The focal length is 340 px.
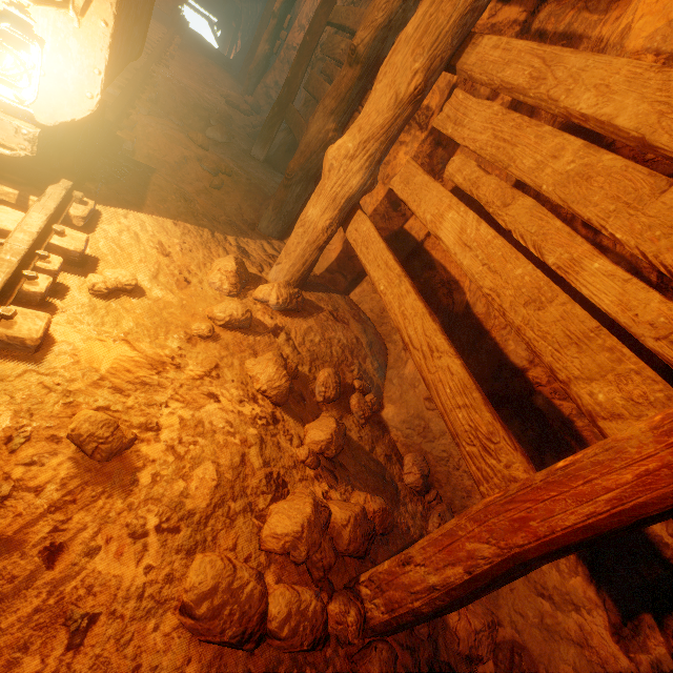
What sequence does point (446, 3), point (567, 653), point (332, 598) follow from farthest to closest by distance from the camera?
point (446, 3) > point (567, 653) > point (332, 598)

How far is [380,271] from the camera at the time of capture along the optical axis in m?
2.41

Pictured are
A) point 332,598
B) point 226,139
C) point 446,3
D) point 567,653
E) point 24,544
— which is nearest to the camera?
point 24,544

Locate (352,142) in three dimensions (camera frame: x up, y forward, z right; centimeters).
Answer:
(148, 256, 12)

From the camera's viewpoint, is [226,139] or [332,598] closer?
[332,598]

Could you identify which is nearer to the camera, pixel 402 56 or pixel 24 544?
pixel 24 544

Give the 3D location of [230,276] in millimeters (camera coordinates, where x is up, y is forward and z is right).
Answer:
(494, 2748, -863)

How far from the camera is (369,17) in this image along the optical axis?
293 cm

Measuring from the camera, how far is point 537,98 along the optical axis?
1.72 meters

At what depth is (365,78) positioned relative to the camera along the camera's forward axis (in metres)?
3.19

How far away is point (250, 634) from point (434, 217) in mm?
2223

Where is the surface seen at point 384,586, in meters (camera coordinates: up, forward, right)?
(-1.03, 1.39, 0.20)

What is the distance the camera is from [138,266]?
8.02ft

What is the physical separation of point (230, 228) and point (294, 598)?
11.1 ft

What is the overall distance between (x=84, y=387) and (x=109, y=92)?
4.24 metres

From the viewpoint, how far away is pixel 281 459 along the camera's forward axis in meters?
1.89

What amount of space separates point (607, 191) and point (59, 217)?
2.94 meters

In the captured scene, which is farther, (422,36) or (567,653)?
(422,36)

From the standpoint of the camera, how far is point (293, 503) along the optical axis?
5.09 feet

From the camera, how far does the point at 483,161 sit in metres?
2.65

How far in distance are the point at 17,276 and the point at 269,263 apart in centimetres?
216

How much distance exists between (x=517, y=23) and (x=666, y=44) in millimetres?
1249

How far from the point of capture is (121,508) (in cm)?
129
